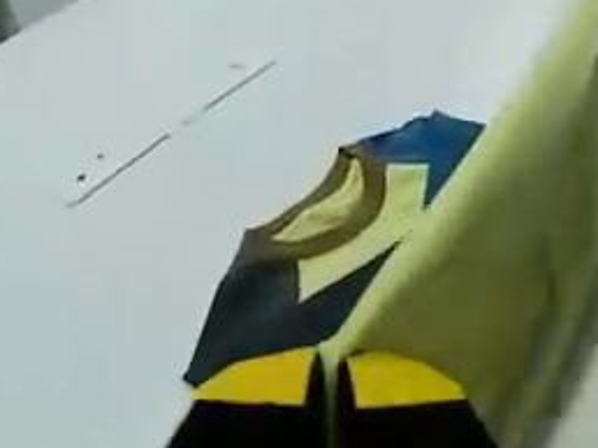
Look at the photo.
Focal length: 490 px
The spot at column 202, row 307 — depth?
about 0.347 meters
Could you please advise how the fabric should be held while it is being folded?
Grip it gently, without stretching it.
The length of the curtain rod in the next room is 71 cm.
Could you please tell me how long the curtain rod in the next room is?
The curtain rod in the next room is 71 cm long.
How far is the spot at column 96, row 261 from me, looking through this camera?
about 0.392 meters
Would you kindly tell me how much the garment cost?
I'm afraid the price can't be told from the photo.
distance from the spot at column 96, row 261 to the spot at column 460, row 412?
about 0.368 meters
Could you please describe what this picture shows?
A yellow shirt with dark and blue shoulder sections and a brown collar lies partly folded over on a white surface, with black and yellow gripper fingers at the bottom edge.
Is the brown collar at column 337, row 210 more in the foreground than the spot at column 460, row 412? Write 1 for yes and 0 for no.
0
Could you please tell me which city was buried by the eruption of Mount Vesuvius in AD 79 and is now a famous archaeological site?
That city was Pompeii.
